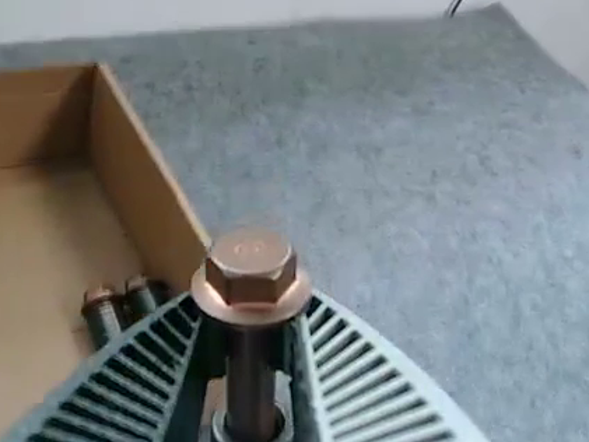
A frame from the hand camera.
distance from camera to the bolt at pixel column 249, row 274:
11.0 cm
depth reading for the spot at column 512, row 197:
47.1 cm
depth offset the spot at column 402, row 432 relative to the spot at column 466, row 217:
-35.1 cm
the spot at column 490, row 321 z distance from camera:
37.3 cm
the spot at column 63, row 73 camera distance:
31.7 cm
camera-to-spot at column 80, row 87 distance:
32.8 cm
